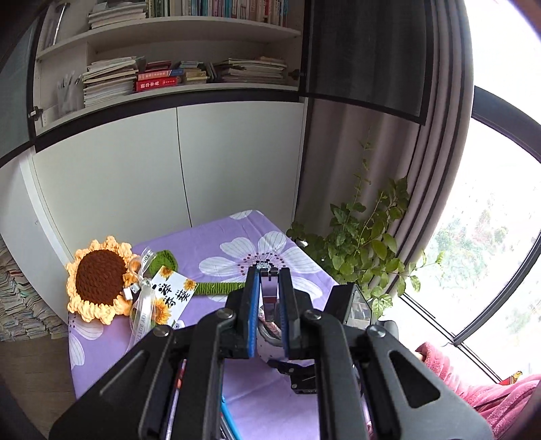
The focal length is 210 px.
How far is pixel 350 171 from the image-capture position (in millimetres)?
792

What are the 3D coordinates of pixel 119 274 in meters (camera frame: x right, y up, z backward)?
(-0.296, -0.104, -0.315)

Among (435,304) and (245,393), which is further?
(435,304)

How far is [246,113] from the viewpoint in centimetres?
66.0

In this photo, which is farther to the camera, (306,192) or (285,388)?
(306,192)

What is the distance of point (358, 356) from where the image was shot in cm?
6.1

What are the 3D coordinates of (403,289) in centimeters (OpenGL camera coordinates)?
(46.4, -23.9, -59.7)

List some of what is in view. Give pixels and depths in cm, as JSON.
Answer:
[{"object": "holder", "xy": [269, 333], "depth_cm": 22.4}, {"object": "purple flowered tablecloth", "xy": [230, 247], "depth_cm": 48.7}, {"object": "leafy plant", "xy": [358, 244], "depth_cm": 63.8}, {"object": "crochet sunflower", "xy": [98, 281], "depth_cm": 27.2}, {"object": "steel ruler", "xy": [269, 292], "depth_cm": 11.9}]

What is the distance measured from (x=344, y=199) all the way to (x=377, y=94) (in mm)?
469

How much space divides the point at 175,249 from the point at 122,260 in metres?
0.14

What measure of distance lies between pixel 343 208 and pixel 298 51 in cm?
67.4

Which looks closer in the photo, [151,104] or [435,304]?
[151,104]

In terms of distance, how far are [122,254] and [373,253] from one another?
2.595ft

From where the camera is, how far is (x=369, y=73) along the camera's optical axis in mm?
508

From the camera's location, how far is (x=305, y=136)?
2.945ft

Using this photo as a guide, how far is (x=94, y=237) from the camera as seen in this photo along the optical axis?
0.53 meters

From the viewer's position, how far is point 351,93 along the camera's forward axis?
59.5 centimetres

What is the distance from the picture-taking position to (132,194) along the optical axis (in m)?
0.56
